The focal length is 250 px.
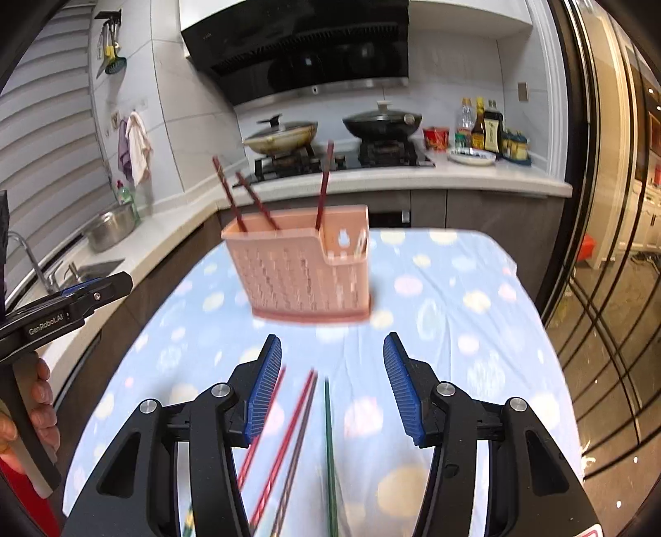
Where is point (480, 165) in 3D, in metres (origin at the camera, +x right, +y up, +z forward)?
(0.533, 0.406, 0.746)

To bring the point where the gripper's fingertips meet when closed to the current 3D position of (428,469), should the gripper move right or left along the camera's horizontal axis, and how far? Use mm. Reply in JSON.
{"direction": "right", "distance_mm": 91}

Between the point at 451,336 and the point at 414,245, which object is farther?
the point at 414,245

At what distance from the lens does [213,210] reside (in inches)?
32.46

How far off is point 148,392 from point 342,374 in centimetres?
29.2

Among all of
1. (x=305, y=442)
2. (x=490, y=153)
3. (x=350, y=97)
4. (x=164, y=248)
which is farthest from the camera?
(x=350, y=97)

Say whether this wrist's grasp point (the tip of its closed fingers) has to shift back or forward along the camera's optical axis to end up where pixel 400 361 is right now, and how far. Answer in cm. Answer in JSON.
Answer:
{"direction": "back", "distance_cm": 3.4}

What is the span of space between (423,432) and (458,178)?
0.786m

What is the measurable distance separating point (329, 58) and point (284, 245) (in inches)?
41.90

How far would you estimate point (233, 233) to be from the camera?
33.5 centimetres

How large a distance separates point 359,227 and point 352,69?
1025 mm

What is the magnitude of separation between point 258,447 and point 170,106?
108.8 cm

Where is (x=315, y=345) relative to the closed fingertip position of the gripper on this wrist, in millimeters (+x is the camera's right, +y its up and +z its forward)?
(-23, -53, 203)

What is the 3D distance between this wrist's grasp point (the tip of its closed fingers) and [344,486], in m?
0.169

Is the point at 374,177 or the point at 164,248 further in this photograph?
the point at 374,177

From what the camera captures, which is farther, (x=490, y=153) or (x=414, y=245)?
(x=490, y=153)

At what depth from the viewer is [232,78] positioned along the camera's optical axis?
0.875m

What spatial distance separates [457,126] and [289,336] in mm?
1263

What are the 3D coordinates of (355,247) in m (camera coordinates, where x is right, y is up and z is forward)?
(0.031, 0.041, 0.345)

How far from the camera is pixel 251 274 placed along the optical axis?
336 mm

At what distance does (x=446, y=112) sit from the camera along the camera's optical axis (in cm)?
99.0

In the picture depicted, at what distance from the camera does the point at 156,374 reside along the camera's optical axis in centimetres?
30.6

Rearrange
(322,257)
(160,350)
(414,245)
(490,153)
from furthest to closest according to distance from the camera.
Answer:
(490,153)
(414,245)
(160,350)
(322,257)

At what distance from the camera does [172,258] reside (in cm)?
64.4

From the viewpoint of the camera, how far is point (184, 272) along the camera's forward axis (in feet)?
2.296

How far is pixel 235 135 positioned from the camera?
1.149 metres

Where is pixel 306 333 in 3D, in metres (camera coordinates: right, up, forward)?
(-0.036, -0.078, 0.350)
